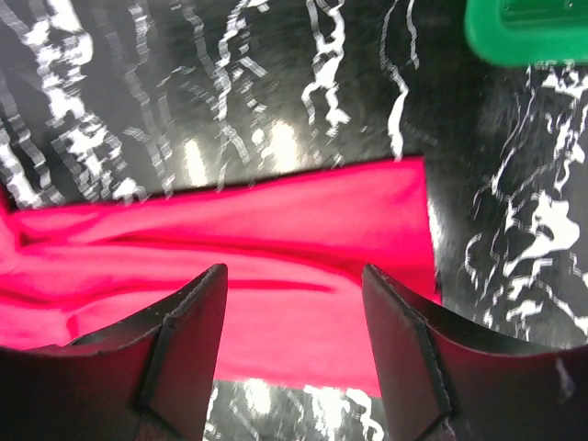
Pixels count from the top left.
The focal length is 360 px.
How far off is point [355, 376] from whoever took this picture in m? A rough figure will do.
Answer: approx. 0.32 metres
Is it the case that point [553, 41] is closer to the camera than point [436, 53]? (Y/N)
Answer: Y
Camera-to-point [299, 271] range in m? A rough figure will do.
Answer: approx. 0.27 metres
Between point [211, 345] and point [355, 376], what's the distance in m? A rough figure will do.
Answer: approx. 0.23 metres
